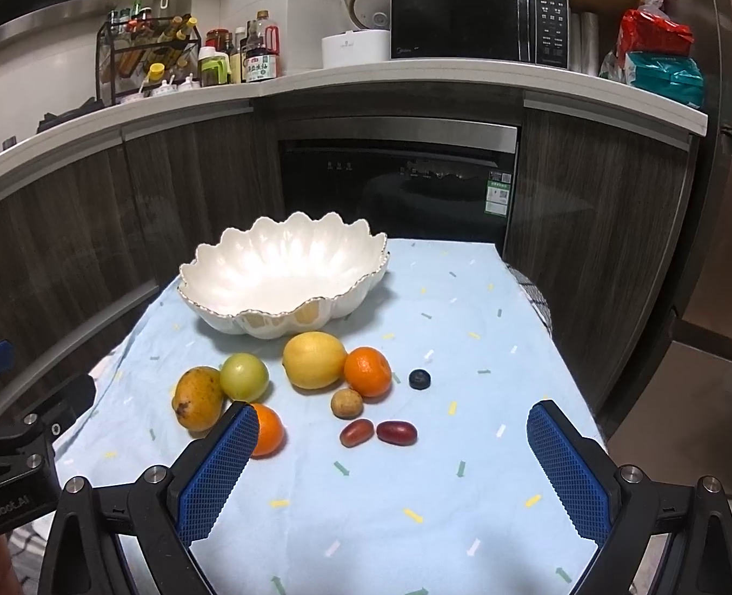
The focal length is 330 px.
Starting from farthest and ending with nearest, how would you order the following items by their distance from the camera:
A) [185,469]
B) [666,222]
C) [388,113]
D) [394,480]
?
[388,113]
[666,222]
[394,480]
[185,469]

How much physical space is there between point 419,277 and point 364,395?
0.24 metres

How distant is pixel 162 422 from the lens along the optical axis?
0.878ft

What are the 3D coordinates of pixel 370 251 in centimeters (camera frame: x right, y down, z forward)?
(0.6, -6.3, 45.9)

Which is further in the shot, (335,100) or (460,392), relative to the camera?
(335,100)

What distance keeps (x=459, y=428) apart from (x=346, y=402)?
0.323 feet

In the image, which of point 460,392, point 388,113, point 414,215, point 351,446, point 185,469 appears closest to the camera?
point 185,469

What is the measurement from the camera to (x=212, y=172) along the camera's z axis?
687mm

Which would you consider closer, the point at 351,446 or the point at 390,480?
the point at 390,480

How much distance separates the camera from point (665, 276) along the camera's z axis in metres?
0.43

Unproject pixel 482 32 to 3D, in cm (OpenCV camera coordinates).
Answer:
(24.5, -60.0, 53.7)

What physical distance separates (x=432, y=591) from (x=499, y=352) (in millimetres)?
250

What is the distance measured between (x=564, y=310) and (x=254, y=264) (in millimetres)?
584

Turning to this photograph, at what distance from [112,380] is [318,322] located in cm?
27.2

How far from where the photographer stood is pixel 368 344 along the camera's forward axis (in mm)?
364

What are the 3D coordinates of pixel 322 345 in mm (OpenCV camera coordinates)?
(-39, 43, 296)

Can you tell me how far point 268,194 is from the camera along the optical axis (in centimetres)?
85.4

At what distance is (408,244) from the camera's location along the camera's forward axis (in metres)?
0.58

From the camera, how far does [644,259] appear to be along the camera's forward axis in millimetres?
443

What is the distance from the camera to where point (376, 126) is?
619 mm

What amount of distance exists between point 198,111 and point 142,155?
0.538 ft

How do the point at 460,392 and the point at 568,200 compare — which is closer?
the point at 460,392

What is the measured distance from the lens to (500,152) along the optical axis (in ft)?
1.70
